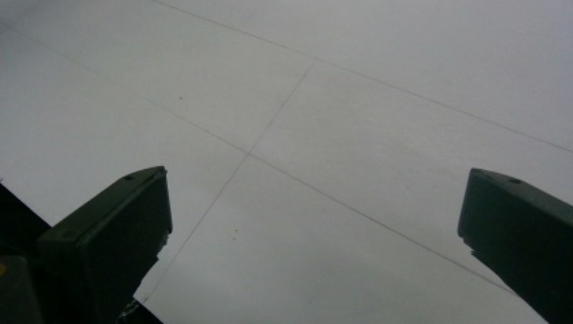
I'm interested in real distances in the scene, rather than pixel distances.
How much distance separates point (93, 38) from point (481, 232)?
33.1 cm

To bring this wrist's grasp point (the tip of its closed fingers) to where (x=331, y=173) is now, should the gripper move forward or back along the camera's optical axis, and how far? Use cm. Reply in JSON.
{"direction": "forward", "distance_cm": 7.4}

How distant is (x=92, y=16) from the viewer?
0.940 ft

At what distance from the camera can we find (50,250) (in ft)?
0.180

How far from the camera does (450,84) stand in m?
0.202

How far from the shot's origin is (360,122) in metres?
0.199

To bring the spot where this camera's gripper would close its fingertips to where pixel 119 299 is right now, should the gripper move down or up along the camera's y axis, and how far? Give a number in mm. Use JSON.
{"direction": "down", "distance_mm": 24}

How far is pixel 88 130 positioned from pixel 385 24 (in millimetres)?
248

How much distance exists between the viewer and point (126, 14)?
0.281 m

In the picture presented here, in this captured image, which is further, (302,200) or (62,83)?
(62,83)

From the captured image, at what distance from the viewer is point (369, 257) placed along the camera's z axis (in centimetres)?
16.3

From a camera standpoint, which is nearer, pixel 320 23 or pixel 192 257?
pixel 192 257

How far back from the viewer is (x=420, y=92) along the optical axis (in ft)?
0.664

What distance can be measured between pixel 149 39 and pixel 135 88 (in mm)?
54

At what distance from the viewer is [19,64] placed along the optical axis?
27.0cm

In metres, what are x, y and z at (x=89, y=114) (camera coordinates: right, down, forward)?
(-0.157, -0.038, 0.234)

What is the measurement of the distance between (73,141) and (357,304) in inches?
9.14

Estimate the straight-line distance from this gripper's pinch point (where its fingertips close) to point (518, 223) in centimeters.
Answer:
6.4

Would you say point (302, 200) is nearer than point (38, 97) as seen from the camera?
Yes

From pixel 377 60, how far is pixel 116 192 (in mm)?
202

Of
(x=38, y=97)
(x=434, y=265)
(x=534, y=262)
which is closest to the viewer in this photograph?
(x=534, y=262)

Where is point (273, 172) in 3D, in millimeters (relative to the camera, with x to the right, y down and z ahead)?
(-8, 7, 192)

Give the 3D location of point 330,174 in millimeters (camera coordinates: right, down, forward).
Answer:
(28, 8, 187)

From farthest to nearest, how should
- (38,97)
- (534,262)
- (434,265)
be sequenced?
(38,97) → (434,265) → (534,262)

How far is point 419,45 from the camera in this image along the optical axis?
8.64 inches

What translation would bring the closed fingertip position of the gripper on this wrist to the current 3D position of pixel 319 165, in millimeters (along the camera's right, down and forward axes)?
(13, -4, 78)

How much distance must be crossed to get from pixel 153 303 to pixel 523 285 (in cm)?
17.4
